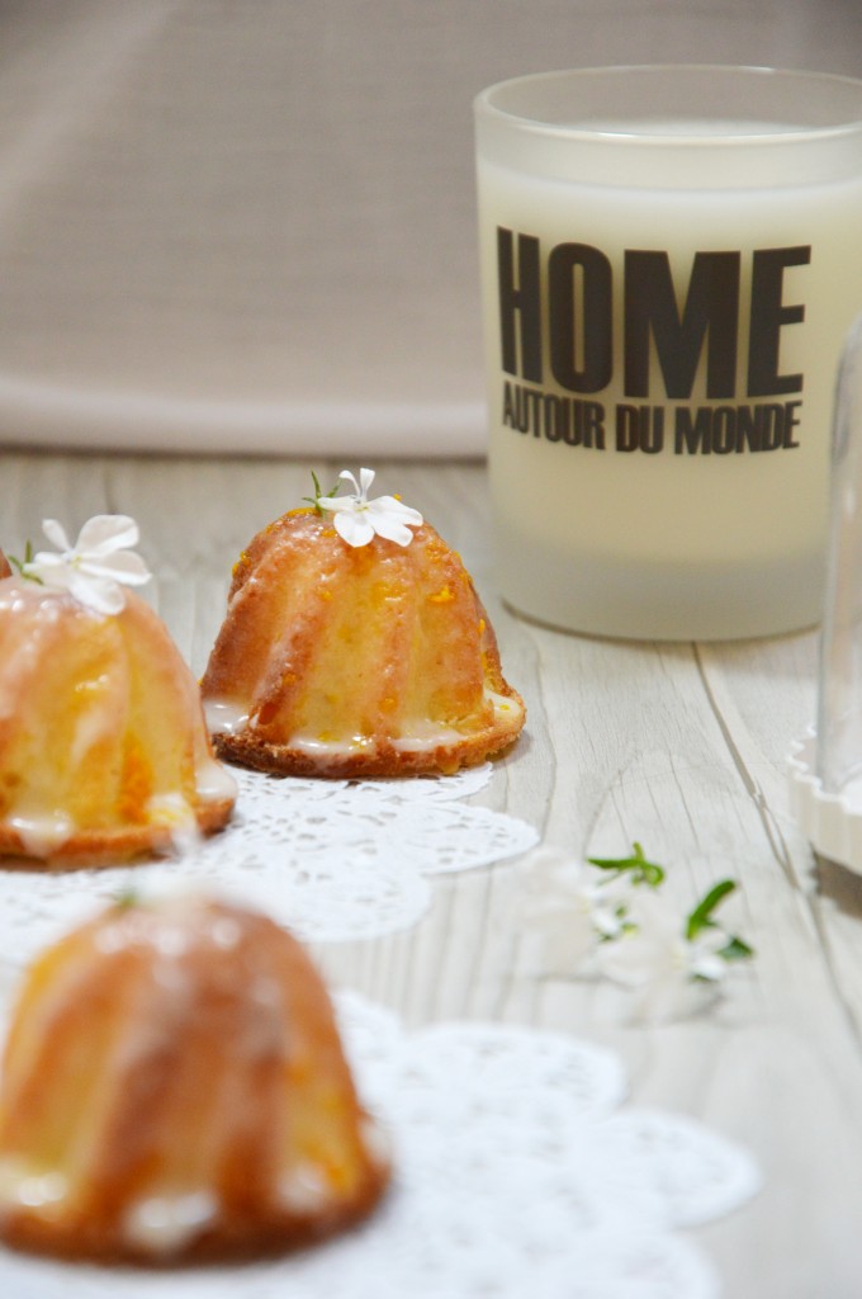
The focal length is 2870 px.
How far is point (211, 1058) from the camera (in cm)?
42.9
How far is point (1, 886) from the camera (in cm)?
53.1
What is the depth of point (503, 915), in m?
0.527
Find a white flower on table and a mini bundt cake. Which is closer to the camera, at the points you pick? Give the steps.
White flower on table: pixel (630, 931), depth ≈ 50.6 cm
Mini bundt cake: pixel (355, 656), depth ≈ 57.9 cm
Compare the depths: 50.6 < 57.9
Closer to the camera: white flower on table
